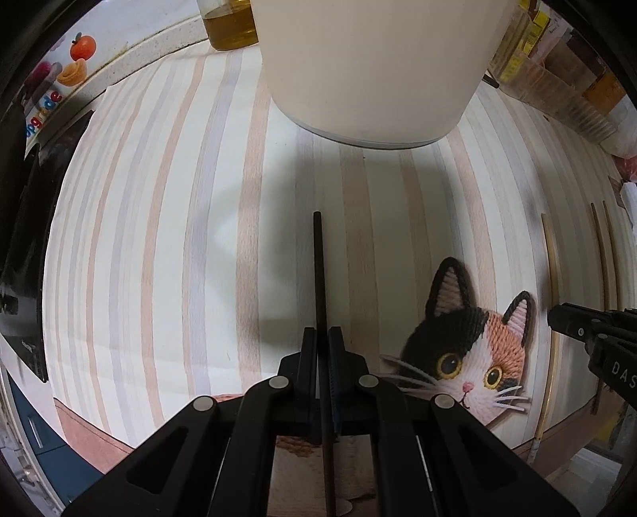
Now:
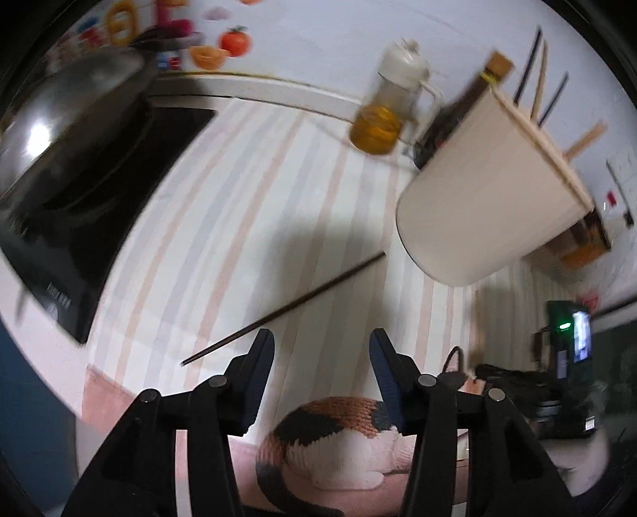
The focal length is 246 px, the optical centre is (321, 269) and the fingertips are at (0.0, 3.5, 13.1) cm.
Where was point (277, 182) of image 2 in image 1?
[129, 138]
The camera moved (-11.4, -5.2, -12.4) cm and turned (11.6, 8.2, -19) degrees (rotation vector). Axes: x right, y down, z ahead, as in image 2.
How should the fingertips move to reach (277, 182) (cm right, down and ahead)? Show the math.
Match in image 1: (129, 138)
Lens distortion: too large to triangulate
Depth by eye ≈ 29.1 cm
Right of the camera ≈ -5.5 cm
Down from the camera ≈ -10.8 cm
Offset = (right, down, depth) − fingertips = (-5.5, -10.8, 29.1) − (0.0, 3.5, 13.1) = (-5.5, -14.3, 16.0) cm
Between the fingers? no
